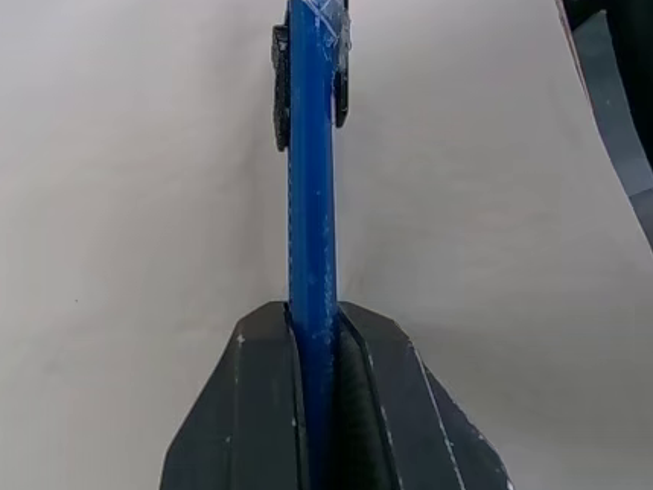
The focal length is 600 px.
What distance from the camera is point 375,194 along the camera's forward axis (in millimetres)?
107

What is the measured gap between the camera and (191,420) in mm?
65

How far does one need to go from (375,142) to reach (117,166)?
0.05m

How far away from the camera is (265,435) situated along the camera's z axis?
0.06 metres

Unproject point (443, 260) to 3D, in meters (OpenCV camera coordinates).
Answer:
(0.019, 0.003, 0.102)

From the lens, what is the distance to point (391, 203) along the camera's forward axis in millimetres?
107

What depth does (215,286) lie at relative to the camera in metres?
0.11

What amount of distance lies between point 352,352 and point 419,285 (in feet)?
0.09

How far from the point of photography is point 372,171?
0.11 m

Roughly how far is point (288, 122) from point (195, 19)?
0.05m

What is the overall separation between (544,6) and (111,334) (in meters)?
0.10

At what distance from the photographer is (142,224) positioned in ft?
0.37

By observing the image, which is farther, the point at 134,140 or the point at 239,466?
the point at 134,140

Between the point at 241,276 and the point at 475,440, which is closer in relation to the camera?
the point at 475,440

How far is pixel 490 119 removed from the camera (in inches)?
4.45

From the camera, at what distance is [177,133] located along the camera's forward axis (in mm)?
120

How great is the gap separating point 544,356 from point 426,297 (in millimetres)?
20

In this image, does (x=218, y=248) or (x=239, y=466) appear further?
(x=218, y=248)

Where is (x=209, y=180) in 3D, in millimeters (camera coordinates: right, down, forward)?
(-23, -12, 115)

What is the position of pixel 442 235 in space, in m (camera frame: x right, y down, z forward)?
(0.019, -0.002, 0.104)

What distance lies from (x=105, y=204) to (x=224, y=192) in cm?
2.4
